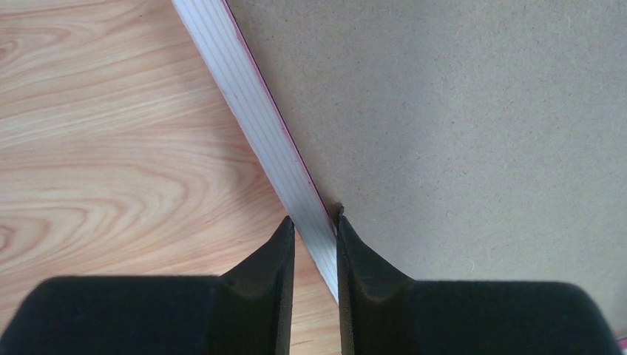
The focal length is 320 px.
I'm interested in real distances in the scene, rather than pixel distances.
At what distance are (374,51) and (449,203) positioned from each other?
8.3 centimetres

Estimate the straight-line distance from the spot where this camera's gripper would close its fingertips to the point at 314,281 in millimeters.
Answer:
51

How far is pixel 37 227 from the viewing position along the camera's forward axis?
0.486 ft

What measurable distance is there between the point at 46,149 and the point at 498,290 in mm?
167

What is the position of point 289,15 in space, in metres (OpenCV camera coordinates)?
(-0.011, -0.059, 0.114)

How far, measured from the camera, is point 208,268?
17.0 centimetres

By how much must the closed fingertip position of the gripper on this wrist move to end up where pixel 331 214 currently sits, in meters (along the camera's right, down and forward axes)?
(0.007, -0.003, 0.004)

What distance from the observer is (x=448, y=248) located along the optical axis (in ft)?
0.564

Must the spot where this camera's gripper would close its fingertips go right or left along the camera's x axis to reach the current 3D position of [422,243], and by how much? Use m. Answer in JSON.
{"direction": "right", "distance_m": 0.055}

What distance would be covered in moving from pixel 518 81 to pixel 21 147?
0.209 m

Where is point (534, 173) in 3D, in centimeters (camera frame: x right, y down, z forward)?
(10.6, -0.4, 15.6)

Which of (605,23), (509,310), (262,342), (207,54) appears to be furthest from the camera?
(605,23)

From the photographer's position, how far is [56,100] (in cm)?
12.3

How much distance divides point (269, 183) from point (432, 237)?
0.293 ft

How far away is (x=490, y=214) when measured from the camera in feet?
0.540

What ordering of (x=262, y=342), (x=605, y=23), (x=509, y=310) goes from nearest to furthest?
(x=509, y=310) < (x=262, y=342) < (x=605, y=23)

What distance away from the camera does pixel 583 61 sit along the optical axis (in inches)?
5.19

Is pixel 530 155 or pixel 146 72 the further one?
pixel 530 155

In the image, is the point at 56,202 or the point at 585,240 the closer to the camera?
the point at 56,202

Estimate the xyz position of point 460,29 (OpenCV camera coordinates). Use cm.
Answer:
(5.4, -5.8, 12.1)

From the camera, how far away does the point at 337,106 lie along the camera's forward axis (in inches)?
5.14

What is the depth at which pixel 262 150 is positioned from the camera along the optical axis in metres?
0.122

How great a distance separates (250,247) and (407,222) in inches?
3.22

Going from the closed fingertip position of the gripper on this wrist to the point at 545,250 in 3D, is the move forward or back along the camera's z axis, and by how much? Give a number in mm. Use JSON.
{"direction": "forward", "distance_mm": 31}

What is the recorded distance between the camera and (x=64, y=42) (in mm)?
114

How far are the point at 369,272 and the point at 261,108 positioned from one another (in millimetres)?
69

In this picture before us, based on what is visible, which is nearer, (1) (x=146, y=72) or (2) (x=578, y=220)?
(1) (x=146, y=72)
